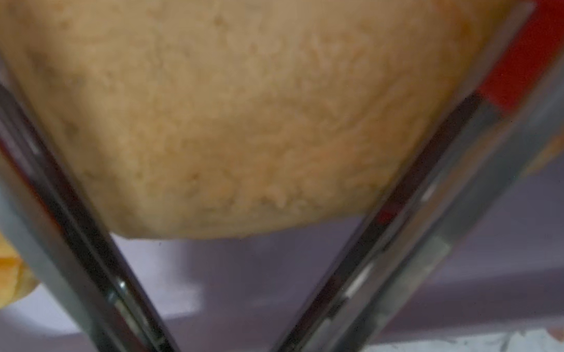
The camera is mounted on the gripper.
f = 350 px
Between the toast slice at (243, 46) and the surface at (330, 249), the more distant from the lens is the surface at (330, 249).
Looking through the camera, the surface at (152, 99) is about 59 millimeters away.
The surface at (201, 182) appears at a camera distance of 66 millimeters.
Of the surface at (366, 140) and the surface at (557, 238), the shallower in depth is the surface at (366, 140).
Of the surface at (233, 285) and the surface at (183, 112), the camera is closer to the surface at (183, 112).
